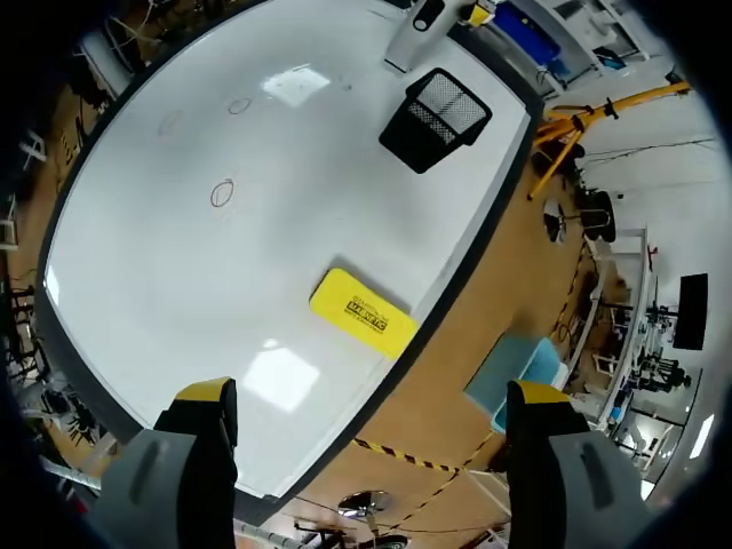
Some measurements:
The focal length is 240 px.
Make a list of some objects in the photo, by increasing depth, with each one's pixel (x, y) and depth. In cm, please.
1. yellow magnetic eraser: [342, 300], 22.9 cm
2. light blue bin: [514, 357], 109.0 cm

